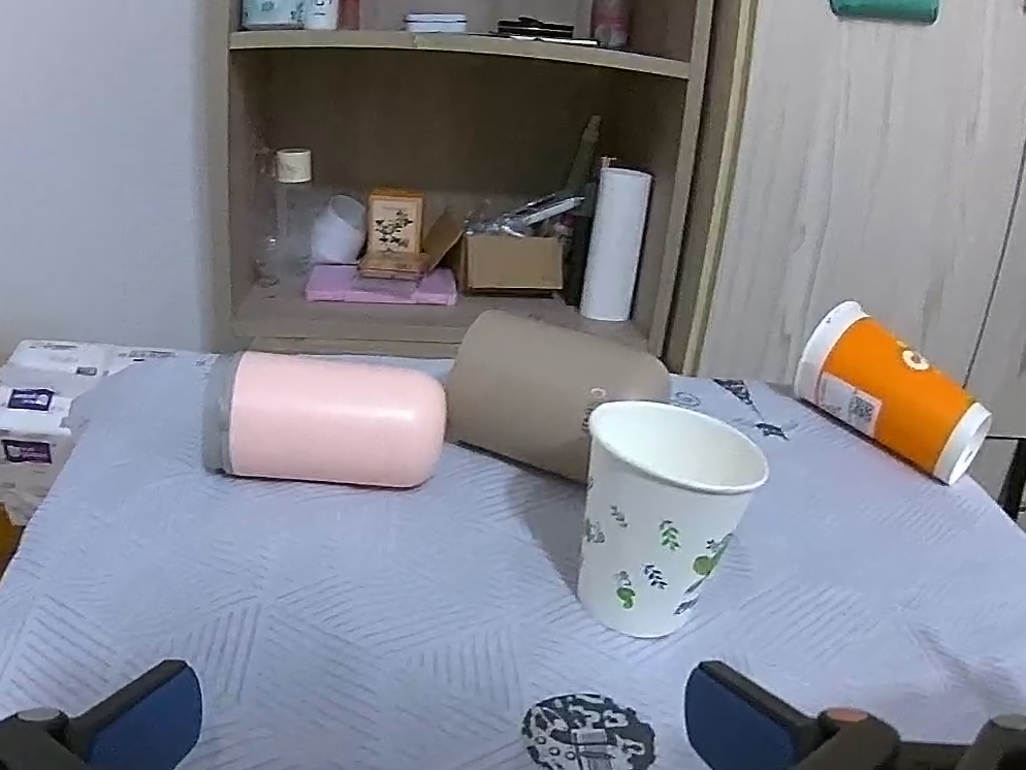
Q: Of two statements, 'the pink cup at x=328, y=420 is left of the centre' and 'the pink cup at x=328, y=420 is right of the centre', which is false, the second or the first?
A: the second
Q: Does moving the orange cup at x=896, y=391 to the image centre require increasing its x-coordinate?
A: no
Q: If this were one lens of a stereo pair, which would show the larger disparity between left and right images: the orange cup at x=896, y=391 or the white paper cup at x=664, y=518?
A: the white paper cup
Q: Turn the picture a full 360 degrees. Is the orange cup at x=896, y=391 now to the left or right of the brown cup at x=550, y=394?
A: right
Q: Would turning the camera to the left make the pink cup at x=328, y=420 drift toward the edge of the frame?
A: no
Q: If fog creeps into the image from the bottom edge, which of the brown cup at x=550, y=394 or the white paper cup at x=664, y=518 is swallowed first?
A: the white paper cup
